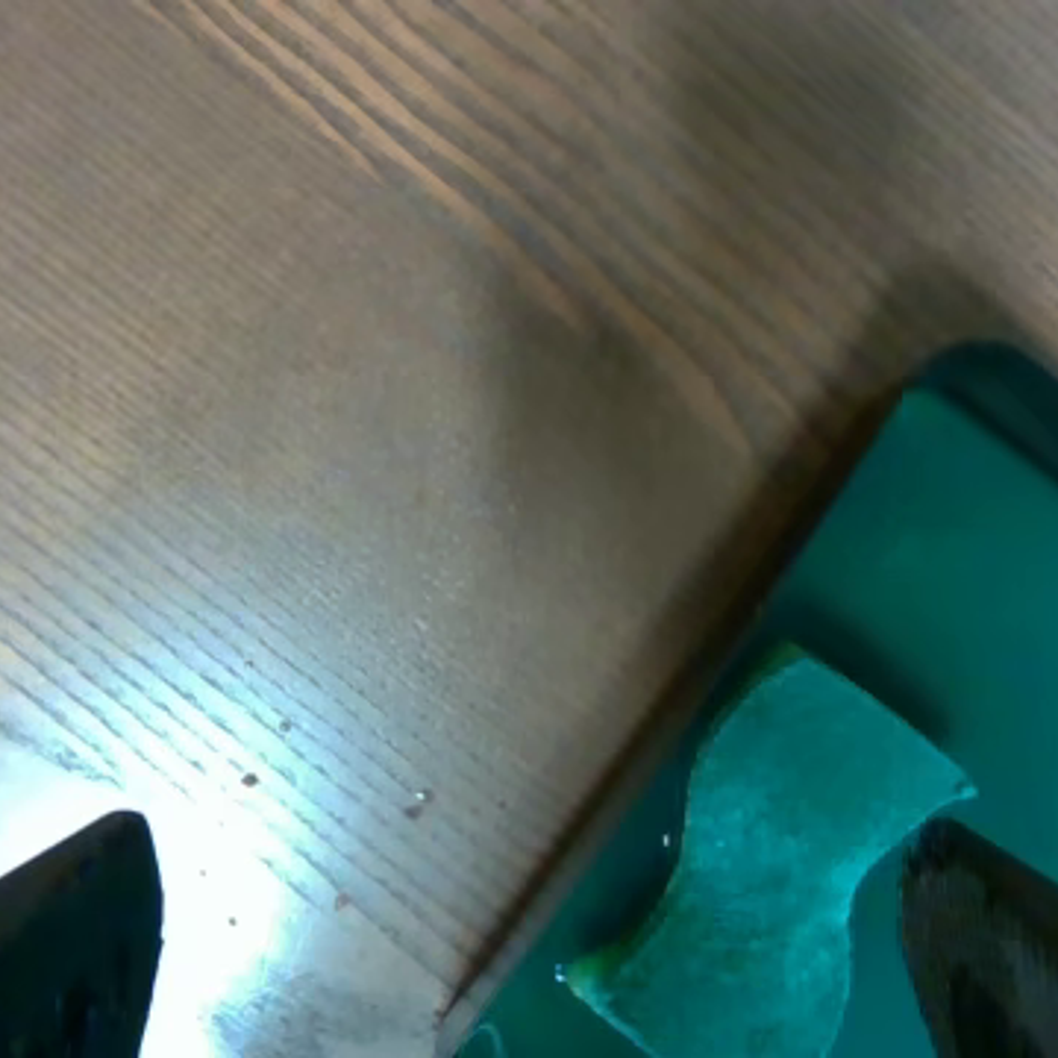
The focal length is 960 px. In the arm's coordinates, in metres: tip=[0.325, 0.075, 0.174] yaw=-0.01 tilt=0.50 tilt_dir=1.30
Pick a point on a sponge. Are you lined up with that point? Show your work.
Sponge: at (824, 780)
Where the gripper would land: (439, 659)
Offset right in the picture ≈ 0.104 m
Offset up in the picture ≈ -0.030 m
Picture right, in the arm's axes = (cos(yaw), sin(yaw)) = (cos(-0.01), sin(-0.01)) = (1.000, -0.010)
Picture up, in the arm's axes = (-sin(yaw), cos(yaw)) = (0.010, 1.000)
Move = offset right × picture right + offset up × picture up = 0.104 × (1.000, -0.010) + (-0.030) × (0.010, 1.000) = (0.104, -0.031) m
New position = tip + move = (0.325, 0.075) + (0.104, -0.031) = (0.429, 0.044) m
Distance to move = √(0.104² + (-0.031)²) = 0.109 m
Lined up (within 0.02 m)? 0.109 ≥ 0.02, so no
